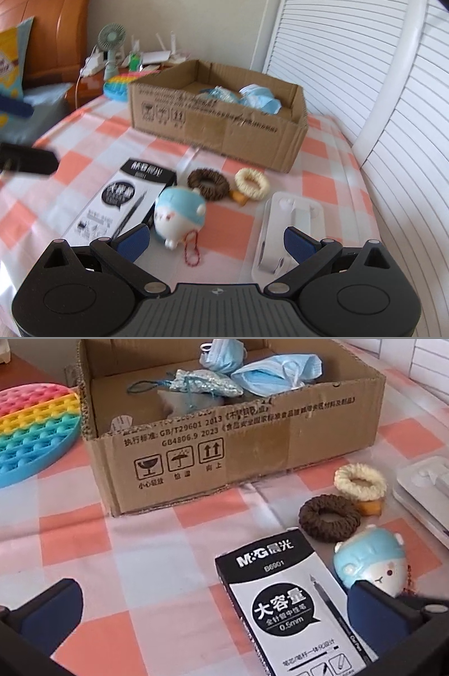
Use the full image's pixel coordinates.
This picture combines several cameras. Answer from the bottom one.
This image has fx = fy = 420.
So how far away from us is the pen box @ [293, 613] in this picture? 23.3 cm.
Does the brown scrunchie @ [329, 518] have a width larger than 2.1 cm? Yes.
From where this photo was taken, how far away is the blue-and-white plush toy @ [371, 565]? 23.5 cm.
